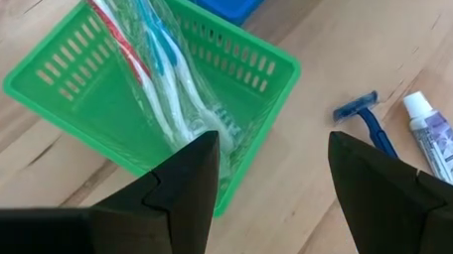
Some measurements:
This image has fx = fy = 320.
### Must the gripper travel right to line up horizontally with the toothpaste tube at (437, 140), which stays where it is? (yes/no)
yes

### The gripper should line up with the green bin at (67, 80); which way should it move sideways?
left

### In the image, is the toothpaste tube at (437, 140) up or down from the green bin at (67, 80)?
down

